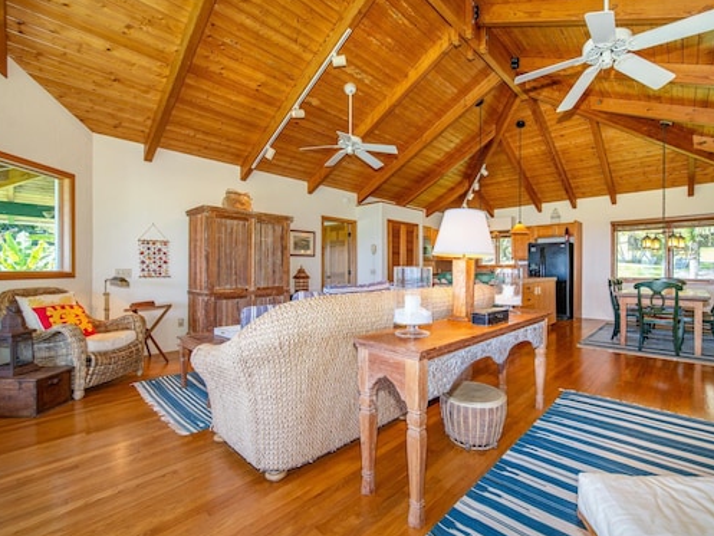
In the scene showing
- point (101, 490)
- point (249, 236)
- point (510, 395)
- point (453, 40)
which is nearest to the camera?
point (101, 490)

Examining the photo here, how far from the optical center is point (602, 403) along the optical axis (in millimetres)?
2720

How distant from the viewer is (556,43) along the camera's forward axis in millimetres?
4001

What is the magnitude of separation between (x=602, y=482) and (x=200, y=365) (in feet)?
7.03

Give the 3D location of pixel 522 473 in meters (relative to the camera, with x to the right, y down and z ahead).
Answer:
(0.95, 1.17, 1.84)

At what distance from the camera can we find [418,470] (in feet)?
4.92

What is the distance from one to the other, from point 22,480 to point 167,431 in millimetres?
717

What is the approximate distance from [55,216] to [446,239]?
4.40m

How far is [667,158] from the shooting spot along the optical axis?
5.74 meters

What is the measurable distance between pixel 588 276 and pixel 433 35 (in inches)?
246

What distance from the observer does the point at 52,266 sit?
4163mm

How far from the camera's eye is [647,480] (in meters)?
1.07

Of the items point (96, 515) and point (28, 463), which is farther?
point (28, 463)

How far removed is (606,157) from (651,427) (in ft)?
18.7

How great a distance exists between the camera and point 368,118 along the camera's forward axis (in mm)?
5261

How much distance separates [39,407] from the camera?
118 inches

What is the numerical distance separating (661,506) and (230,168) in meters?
6.05

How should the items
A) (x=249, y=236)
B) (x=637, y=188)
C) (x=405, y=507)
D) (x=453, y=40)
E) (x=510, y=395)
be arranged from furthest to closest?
(x=637, y=188) > (x=249, y=236) > (x=453, y=40) > (x=510, y=395) > (x=405, y=507)

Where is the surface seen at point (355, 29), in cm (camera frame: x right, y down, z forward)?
(2, -268, 398)

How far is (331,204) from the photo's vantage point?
709 cm

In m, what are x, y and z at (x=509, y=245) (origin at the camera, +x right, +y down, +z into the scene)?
(4.06, -0.60, 8.72)

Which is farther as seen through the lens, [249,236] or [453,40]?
[249,236]
